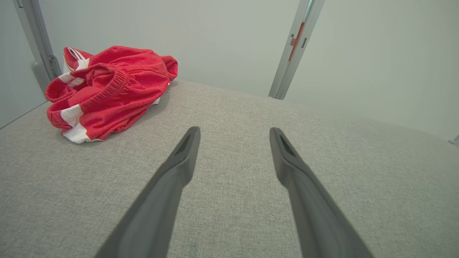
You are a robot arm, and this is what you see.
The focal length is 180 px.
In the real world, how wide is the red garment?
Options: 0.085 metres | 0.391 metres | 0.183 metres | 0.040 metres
0.183 metres
